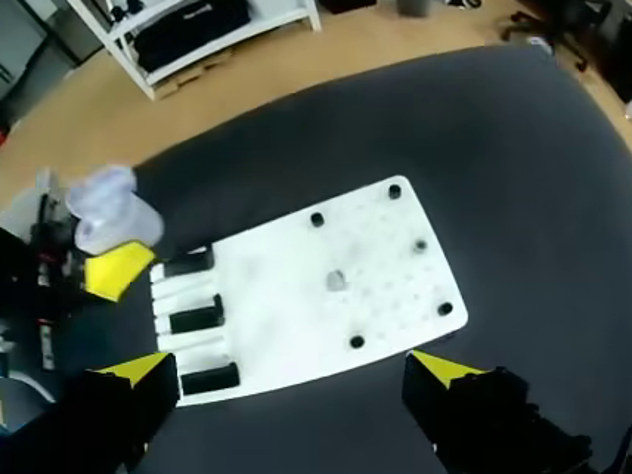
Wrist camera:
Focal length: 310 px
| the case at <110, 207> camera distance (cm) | 14.2 |
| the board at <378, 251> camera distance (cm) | 28.3 |
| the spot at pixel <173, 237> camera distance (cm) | 34.3 |
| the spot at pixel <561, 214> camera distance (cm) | 26.2 |
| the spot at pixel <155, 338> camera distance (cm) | 29.7 |
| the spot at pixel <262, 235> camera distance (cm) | 31.3 |
